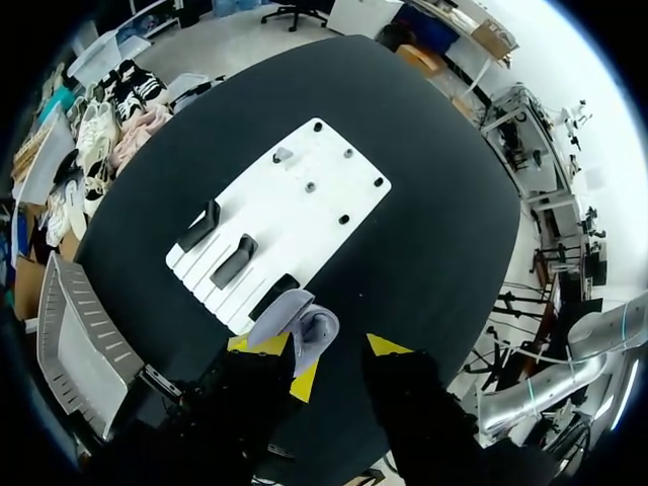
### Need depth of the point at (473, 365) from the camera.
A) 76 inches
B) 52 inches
B

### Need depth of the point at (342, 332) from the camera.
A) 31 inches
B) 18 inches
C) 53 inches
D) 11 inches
D

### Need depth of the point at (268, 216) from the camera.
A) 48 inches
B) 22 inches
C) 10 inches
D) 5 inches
C

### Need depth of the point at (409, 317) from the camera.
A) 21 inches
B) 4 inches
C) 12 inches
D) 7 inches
C

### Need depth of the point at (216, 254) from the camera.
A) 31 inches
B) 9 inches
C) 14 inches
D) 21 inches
B

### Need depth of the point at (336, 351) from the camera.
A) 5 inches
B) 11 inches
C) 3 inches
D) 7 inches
B

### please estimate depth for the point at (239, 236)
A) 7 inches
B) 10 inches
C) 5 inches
B

